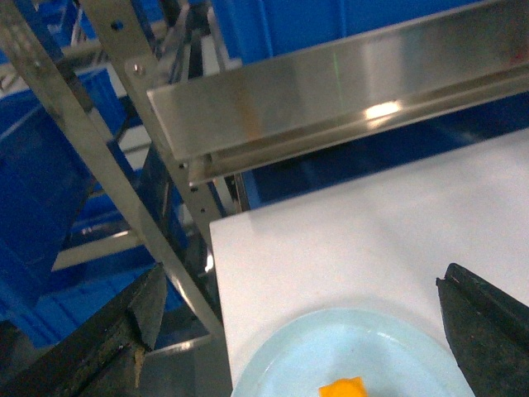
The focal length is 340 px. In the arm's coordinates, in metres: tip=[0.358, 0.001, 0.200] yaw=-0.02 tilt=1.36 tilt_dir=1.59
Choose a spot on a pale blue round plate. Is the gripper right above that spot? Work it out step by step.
Pale blue round plate: pixel (290, 356)
Where the gripper would land: below the image
Offset right in the image ≈ -0.029 m
Offset up in the image ≈ 0.061 m
Image right, in the arm's axes = (cos(yaw), sin(yaw)) = (cos(-0.02), sin(-0.02)) = (1.000, -0.020)
Image up, in the arm's axes = (-sin(yaw), cos(yaw)) = (0.020, 1.000)
Move = offset right × image right + offset up × image up = -0.029 × (1.000, -0.020) + 0.061 × (0.020, 1.000) = (-0.028, 0.062) m
Target = tip + move = (0.358, 0.001) + (-0.028, 0.062) = (0.330, 0.063) m
Length of the move = √((-0.028)² + 0.062²) = 0.068 m
Lined up (within 0.02 m)? 0.068 ≥ 0.02, so no
